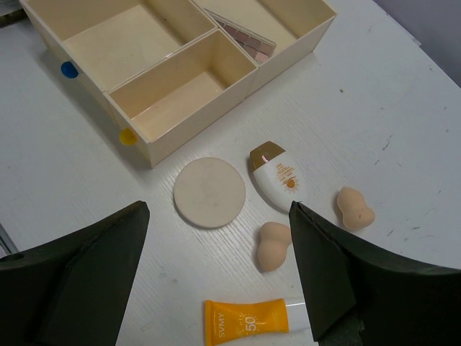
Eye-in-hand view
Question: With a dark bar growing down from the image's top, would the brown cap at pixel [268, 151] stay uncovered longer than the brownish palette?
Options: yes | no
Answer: yes

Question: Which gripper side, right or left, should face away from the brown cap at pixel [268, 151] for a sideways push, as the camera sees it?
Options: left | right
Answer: left

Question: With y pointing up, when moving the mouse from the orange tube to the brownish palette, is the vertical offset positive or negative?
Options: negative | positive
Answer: positive

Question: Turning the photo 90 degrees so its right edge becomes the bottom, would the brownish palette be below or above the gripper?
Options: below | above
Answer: below

